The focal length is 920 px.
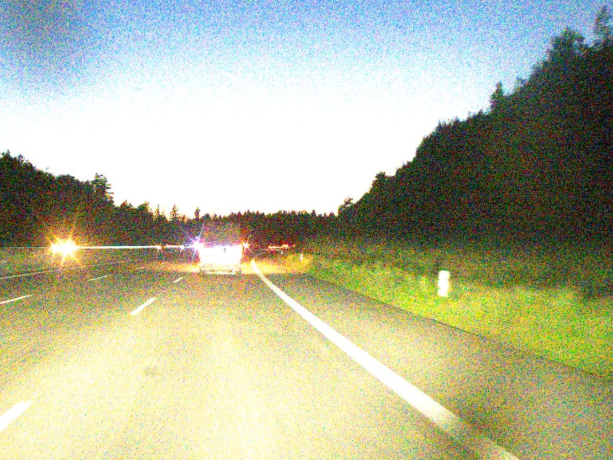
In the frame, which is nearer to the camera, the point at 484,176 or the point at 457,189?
the point at 484,176

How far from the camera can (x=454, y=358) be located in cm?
1375

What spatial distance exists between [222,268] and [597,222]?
19474 millimetres

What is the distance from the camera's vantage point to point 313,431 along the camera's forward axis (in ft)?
26.0

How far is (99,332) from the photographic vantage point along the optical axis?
16.4 meters

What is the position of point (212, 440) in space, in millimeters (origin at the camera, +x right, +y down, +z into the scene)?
(-762, 1619, 7419)

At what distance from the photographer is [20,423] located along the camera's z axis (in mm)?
7930

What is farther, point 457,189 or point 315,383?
point 457,189

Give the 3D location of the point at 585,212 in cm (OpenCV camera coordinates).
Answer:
(885, -52, 3024)

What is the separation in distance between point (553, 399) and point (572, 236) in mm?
18624

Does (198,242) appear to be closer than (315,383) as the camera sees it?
No

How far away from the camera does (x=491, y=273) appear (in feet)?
93.4

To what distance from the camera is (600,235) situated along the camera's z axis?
24796mm

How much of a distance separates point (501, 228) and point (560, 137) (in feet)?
30.7

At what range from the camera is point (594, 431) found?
8.31m

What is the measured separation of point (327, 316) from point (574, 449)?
14.0 metres

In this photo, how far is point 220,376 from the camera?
11.0m

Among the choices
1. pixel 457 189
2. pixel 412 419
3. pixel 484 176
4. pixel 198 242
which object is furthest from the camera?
pixel 457 189

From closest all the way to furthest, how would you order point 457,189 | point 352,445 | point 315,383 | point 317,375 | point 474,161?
point 352,445, point 315,383, point 317,375, point 457,189, point 474,161

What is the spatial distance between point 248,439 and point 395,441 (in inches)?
47.5

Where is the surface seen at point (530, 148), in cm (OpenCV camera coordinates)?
(1128, -391, 4786)

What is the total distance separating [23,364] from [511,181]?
3830cm

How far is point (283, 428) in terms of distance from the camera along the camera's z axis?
7925 millimetres
